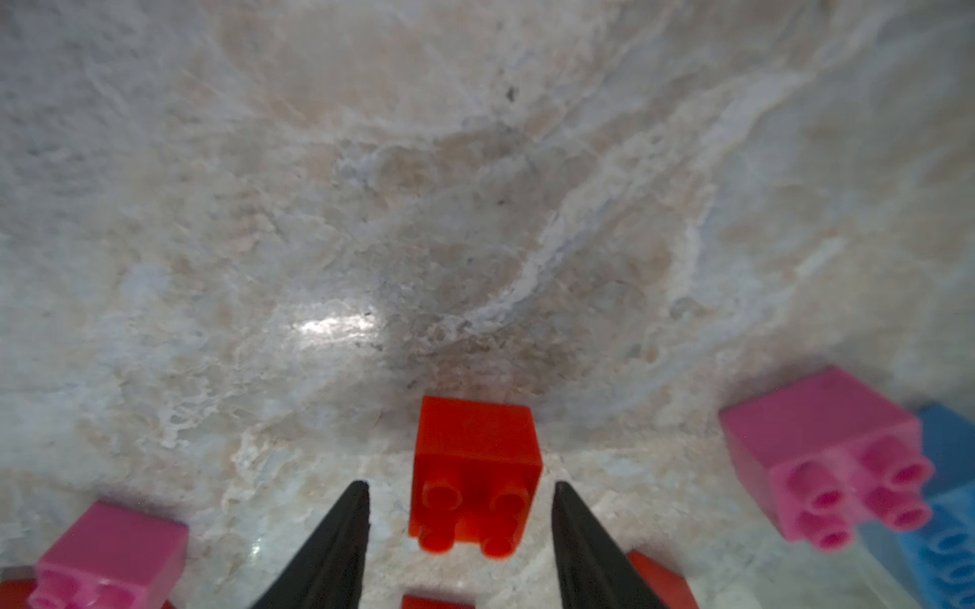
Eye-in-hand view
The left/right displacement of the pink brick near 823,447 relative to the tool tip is 3.3 in to the right.
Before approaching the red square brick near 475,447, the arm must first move 0.1 in to the right and 0.8 in up.
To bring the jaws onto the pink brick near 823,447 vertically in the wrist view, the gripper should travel 0.9 in up.
